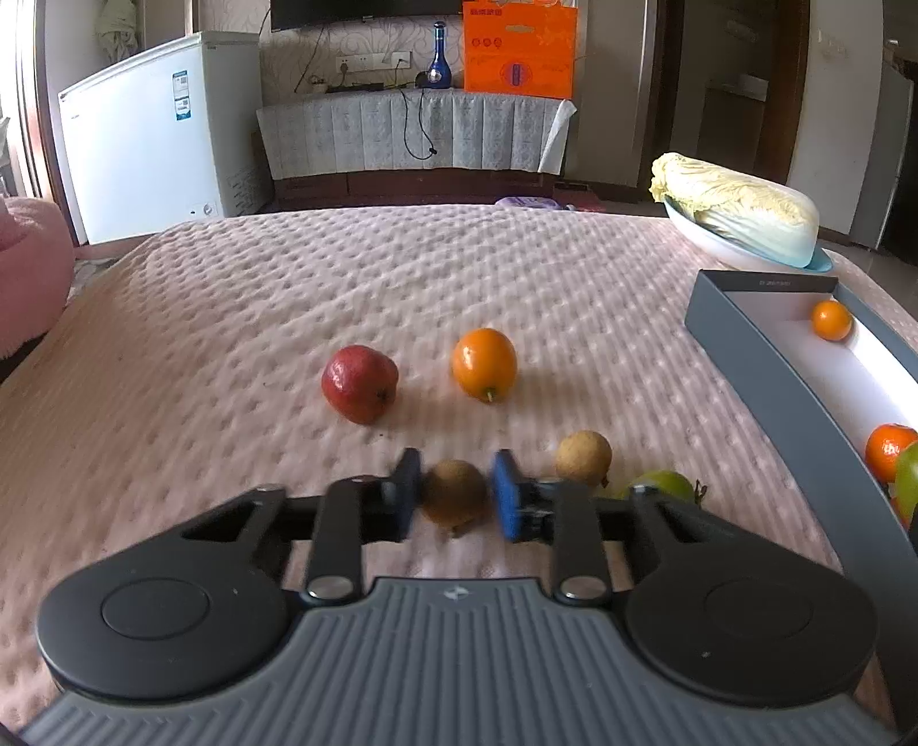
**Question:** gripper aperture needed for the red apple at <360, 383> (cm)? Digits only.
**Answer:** 3

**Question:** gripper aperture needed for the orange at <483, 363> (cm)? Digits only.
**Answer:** 3

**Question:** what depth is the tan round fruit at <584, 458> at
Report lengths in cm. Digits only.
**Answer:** 16

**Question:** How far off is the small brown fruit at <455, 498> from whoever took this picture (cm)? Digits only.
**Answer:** 14

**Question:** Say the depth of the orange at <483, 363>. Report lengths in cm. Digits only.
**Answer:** 19

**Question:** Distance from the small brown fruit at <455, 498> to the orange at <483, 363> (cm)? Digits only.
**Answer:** 7

